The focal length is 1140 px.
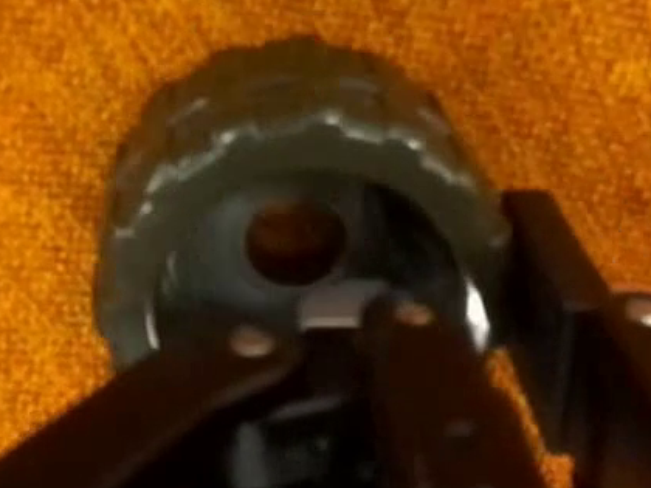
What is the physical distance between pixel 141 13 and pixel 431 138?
0.048m

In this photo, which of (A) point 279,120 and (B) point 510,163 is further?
(B) point 510,163

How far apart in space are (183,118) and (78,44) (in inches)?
0.98

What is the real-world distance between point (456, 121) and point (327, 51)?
0.026m

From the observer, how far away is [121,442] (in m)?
0.104

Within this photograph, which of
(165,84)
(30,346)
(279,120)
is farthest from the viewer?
(30,346)

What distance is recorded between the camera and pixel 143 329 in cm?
15.4

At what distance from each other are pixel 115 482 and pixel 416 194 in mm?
64

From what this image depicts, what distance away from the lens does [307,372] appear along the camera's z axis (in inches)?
4.93

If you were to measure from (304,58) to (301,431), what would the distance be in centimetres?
6.0

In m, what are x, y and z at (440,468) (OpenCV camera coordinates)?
(0.009, 0.018, 0.097)

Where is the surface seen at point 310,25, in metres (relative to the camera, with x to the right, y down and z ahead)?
(-0.002, -0.032, 0.166)

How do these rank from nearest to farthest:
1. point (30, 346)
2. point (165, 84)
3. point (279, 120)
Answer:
point (279, 120), point (165, 84), point (30, 346)

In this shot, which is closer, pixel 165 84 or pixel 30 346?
pixel 165 84

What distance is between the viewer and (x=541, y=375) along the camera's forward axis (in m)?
0.150

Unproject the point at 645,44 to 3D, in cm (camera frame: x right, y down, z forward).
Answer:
(4.9, -3.1, 17.4)

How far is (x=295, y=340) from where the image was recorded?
0.405ft

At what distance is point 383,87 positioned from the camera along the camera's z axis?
156mm

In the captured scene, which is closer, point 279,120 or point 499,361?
point 279,120

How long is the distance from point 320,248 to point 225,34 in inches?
1.39

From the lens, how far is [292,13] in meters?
0.165

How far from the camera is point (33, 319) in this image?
0.188 m

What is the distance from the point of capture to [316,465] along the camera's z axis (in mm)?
125
